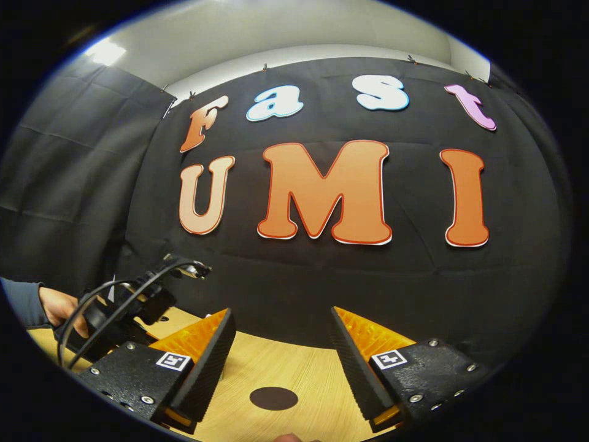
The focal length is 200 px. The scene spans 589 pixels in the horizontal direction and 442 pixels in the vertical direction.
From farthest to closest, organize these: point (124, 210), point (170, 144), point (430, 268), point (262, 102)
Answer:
1. point (170, 144)
2. point (124, 210)
3. point (262, 102)
4. point (430, 268)

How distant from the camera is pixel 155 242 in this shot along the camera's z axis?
0.717 m

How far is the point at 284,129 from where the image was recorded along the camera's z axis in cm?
57.4

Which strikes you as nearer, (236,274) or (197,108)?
(236,274)

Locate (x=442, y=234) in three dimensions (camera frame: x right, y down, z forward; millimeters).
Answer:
(363, 34, 377)

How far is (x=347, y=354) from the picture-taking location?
0.088 m

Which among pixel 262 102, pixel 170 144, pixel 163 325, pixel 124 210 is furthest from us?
pixel 170 144

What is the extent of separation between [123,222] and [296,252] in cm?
89.1

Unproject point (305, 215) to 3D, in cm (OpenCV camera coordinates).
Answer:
(3.0, -1.7, 50.8)

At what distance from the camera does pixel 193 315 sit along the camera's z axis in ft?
2.051

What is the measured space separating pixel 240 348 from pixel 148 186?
0.903m

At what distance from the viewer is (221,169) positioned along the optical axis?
63.7 cm

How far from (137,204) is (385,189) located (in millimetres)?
1049

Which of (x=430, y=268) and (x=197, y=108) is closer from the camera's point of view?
(x=430, y=268)

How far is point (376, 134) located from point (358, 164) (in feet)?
0.411

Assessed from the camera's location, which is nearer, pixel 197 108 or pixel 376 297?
pixel 376 297

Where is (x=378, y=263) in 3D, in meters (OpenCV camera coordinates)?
(0.206, 0.115, 0.436)

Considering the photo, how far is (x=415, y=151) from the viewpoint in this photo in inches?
16.32

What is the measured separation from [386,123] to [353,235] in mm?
380

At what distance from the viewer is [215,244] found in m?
0.614

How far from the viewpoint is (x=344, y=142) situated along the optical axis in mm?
491

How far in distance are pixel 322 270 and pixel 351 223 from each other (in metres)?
0.153

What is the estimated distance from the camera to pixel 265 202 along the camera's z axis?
558mm
